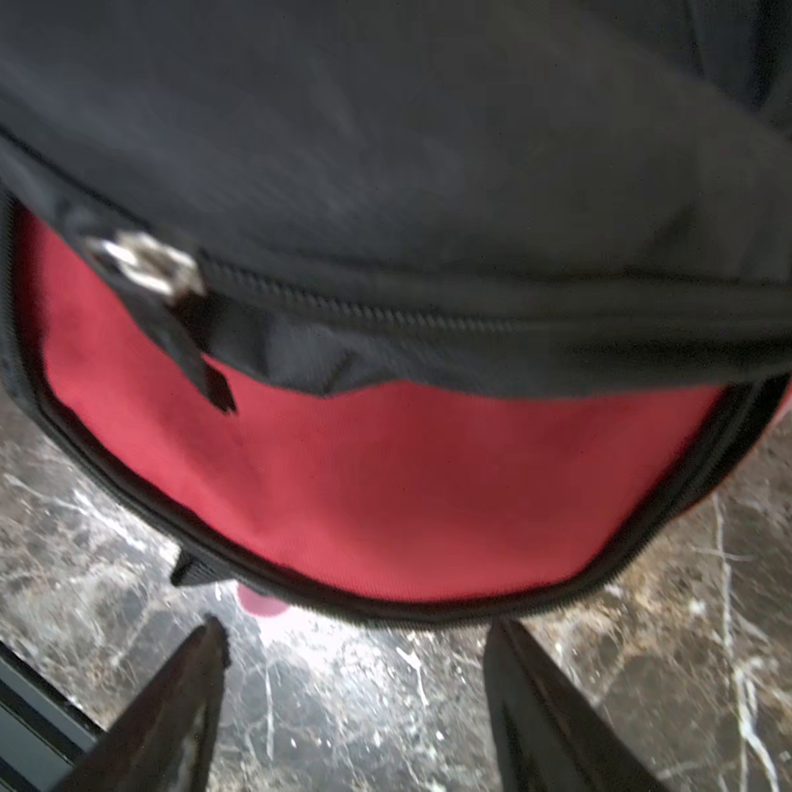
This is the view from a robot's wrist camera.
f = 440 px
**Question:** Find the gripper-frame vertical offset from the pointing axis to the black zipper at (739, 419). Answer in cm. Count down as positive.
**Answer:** -0.5

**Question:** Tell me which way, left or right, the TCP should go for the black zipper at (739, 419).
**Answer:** right

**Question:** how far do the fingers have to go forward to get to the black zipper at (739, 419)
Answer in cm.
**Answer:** 8.5

